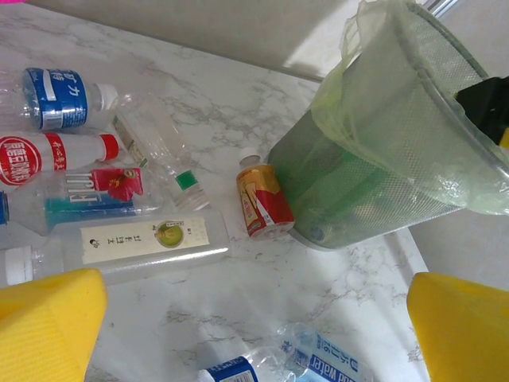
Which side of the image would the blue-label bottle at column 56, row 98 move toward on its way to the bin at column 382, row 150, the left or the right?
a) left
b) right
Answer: b) right
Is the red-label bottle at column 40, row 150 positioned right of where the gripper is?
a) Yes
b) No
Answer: b) No
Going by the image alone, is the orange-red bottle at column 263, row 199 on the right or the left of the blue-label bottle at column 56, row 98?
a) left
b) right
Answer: b) right
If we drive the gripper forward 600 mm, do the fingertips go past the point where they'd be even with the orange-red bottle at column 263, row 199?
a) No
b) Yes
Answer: b) Yes
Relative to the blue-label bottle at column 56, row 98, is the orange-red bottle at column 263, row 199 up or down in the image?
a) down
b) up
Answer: a) down
